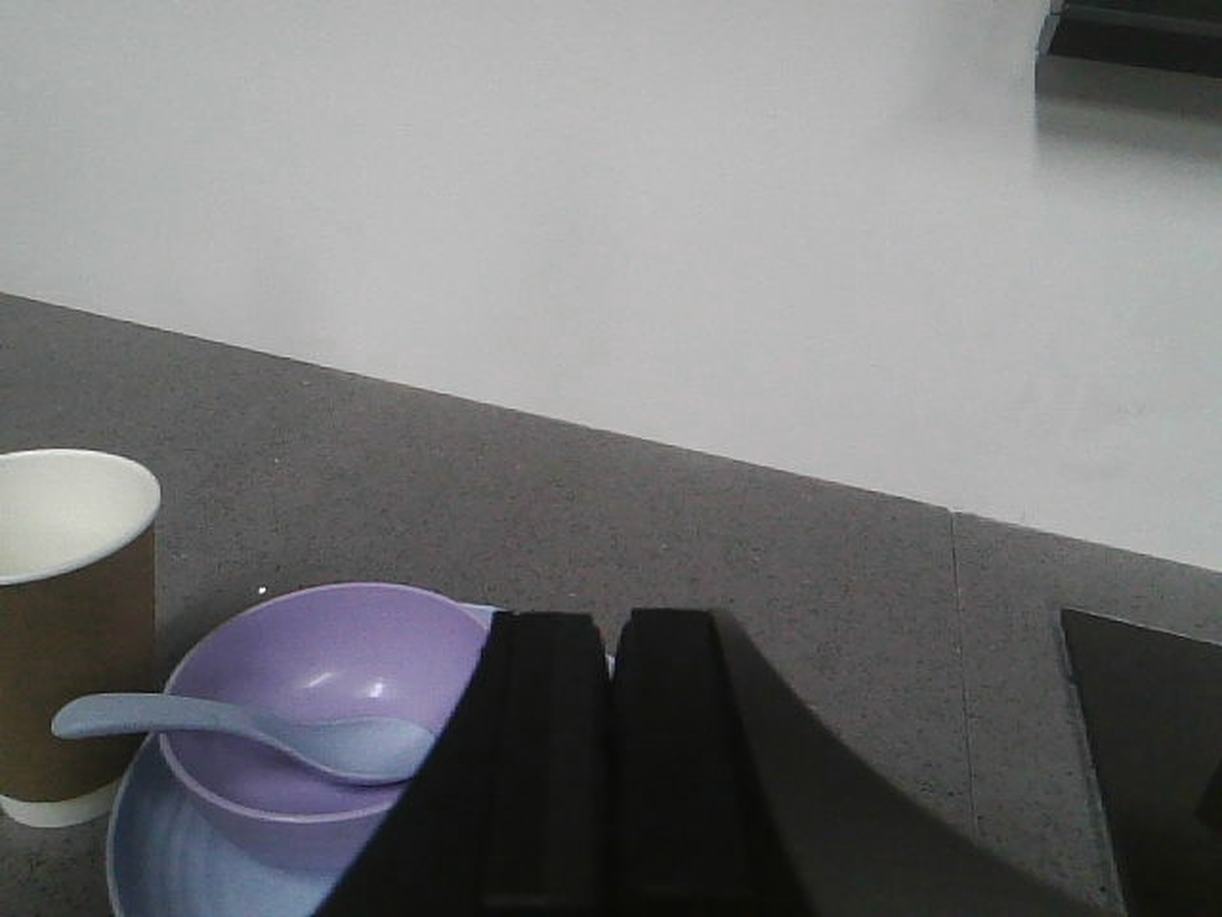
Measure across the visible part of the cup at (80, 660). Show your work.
Real size ≈ 14.6 cm
Edge pixels: (80, 451), (80, 822)
Apparent size = 822 − 451 = 371 px
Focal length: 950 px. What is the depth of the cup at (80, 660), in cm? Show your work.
Depth = focal length × real size / apparent size = 950 × 14.6 / 371 = 37.4 cm
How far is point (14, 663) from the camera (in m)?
0.325
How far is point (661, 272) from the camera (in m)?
0.674
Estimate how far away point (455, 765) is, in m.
0.083
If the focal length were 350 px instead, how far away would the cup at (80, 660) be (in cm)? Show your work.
Depth = focal length × real size / apparent size = 350 × 14.6 / 371 = 13.8 cm
